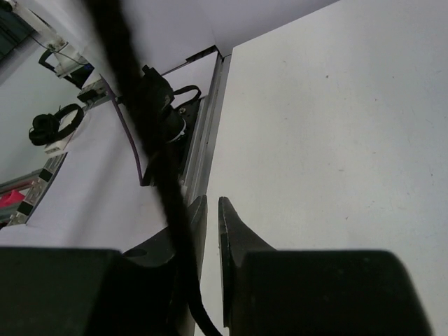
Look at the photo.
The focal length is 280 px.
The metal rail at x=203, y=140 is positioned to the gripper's left.
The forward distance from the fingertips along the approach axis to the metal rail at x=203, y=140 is 307 mm.
